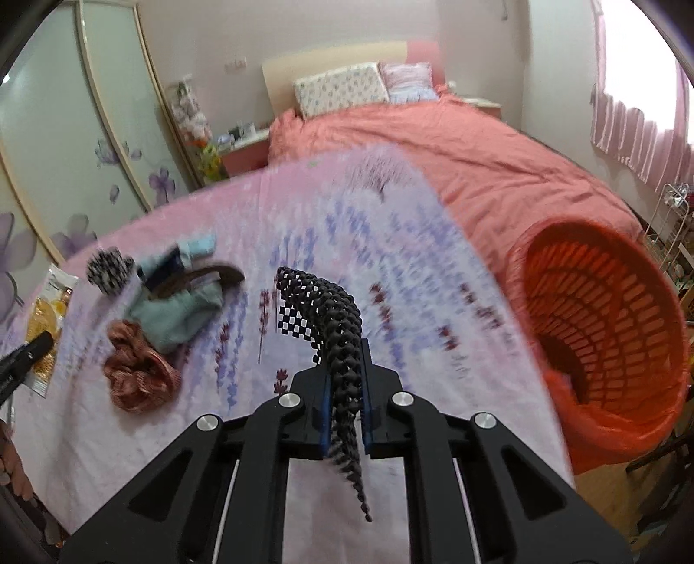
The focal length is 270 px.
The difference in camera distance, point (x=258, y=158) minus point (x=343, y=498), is 1.7 metres.
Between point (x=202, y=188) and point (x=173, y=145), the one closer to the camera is point (x=173, y=145).
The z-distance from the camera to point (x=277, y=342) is 0.2 metres.
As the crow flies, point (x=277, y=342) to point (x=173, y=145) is 2.3 metres.
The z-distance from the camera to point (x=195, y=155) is 1.8 metres.
